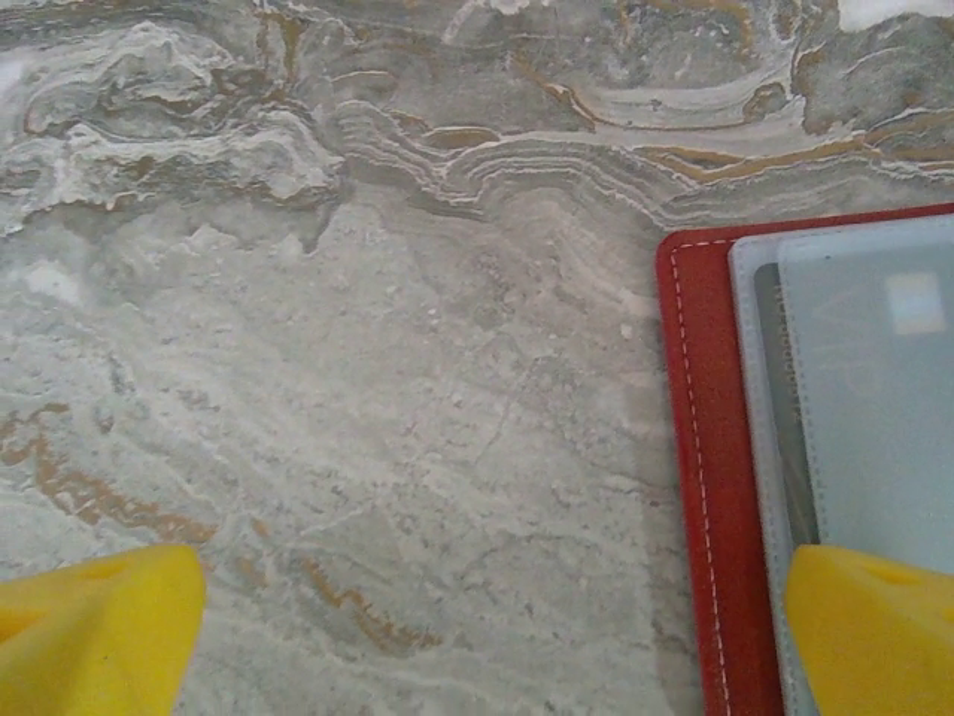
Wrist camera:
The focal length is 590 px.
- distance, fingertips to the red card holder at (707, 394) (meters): 0.06
